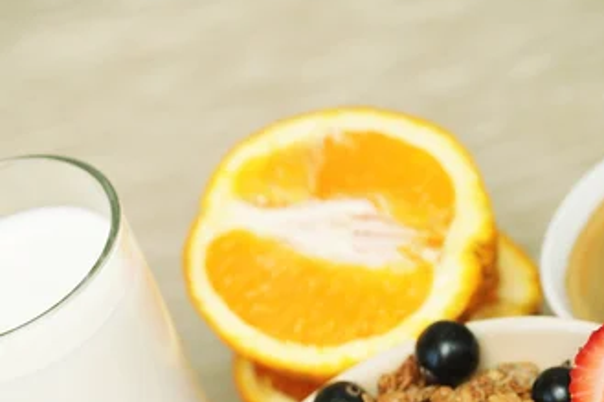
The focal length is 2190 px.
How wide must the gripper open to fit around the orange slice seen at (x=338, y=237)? 0.080 metres
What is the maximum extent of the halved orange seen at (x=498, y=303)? 0.084 metres
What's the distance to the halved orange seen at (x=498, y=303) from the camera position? 0.573 metres
